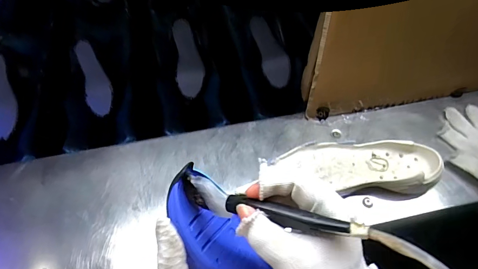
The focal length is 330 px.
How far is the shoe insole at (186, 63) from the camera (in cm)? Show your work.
Opposite edges: (185, 19), (191, 98)
True span: about 17.6 cm
Span in the image = sqrt((191 - 185)^2 + (98 - 19)^2) = 79 px
Depth = focal length * true span / span in the image = 330 * 17.6 / 79 = 73.5 cm
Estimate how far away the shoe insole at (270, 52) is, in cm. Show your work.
Opposite edges: (259, 16), (281, 88)
True span: about 17.0 cm
Span in the image = sqrt((281 - 259)^2 + (88 - 16)^2) = 75 px
Depth = focal length * true span / span in the image = 330 * 17.0 / 75 = 74.8 cm
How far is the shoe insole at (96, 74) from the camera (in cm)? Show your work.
Opposite edges: (86, 41), (103, 116)
True span: about 16.5 cm
Span in the image = sqrt((103 - 86)^2 + (116 - 41)^2) = 77 px
Depth = focal length * true span / span in the image = 330 * 16.5 / 77 = 70.7 cm
